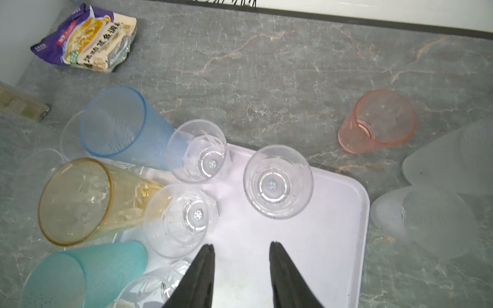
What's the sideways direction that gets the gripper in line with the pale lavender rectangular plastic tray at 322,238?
right
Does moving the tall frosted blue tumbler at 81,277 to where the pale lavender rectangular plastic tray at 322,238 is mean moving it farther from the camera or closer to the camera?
farther
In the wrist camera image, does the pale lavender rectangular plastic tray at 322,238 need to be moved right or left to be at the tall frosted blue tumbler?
left
